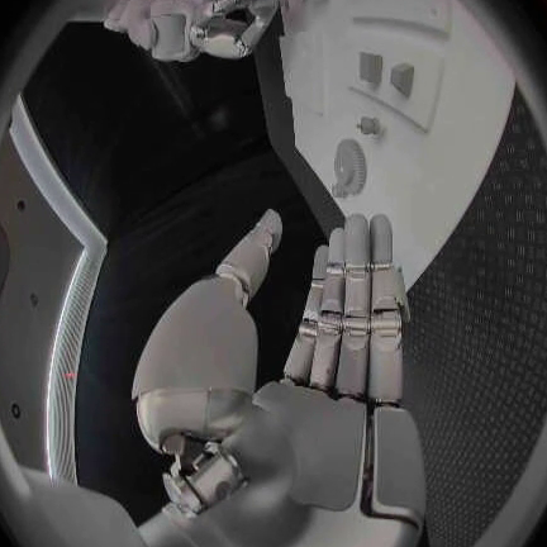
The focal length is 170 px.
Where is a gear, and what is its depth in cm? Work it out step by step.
Position in the image: (348, 167)
Opposite edges: (348, 196), (352, 139)
Size in pixels = √((352 − 348)² + (196 − 139)²) = 57 px
Actual size ≈ 6.5 cm
Distance from the camera = focal length × actual size / size in pixels = 170 × 6.5 / 57 = 19.4 cm
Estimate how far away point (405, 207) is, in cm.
14.1
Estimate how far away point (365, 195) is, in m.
0.204
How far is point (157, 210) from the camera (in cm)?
116.2
